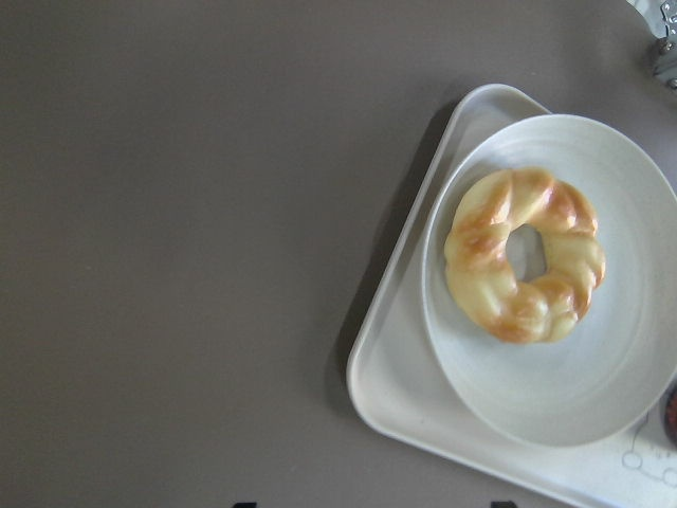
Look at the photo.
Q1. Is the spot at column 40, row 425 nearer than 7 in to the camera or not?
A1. No.

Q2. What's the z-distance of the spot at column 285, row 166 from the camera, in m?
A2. 0.294

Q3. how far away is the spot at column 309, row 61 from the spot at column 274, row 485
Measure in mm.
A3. 253

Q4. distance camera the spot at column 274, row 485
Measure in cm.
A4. 28.8

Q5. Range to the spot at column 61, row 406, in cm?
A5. 25.7

